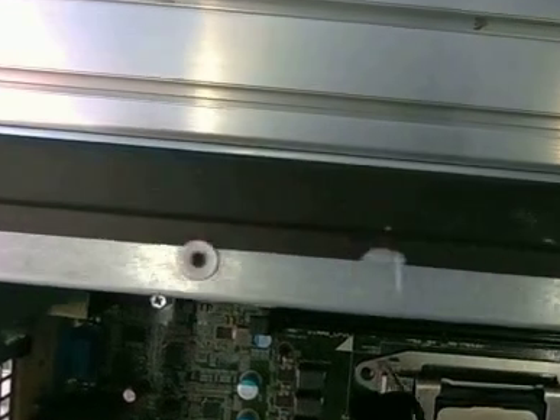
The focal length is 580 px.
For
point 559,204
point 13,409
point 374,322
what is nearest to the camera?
point 559,204

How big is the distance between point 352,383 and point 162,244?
166 mm

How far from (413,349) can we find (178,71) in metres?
0.150

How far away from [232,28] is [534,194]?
20.1 centimetres

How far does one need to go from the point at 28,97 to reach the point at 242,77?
93 millimetres

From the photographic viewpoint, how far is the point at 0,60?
0.839 ft

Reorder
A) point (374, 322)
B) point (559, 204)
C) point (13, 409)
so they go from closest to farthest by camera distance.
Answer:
point (559, 204)
point (13, 409)
point (374, 322)

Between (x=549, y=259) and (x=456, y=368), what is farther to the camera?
(x=456, y=368)

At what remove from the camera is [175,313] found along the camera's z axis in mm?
228

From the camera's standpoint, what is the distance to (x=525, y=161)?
23.8cm

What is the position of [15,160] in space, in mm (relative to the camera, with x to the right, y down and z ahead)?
(-32, -6, 74)

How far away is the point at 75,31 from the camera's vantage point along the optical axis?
0.252 metres

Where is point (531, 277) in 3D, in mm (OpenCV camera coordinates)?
(31, 8, 69)

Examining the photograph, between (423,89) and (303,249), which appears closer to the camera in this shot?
(303,249)

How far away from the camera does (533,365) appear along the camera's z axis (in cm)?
21.2

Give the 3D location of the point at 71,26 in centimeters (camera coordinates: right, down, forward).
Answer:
(-8.8, -7.8, 25.2)

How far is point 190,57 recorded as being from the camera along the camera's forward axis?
249mm

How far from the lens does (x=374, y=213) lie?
0.230 feet

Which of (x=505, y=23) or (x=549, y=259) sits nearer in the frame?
(x=549, y=259)

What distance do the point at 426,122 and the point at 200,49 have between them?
101 mm

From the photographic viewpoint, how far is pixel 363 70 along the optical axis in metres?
0.242

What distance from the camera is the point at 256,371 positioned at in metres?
0.225

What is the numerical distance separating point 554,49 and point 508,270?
0.203 metres
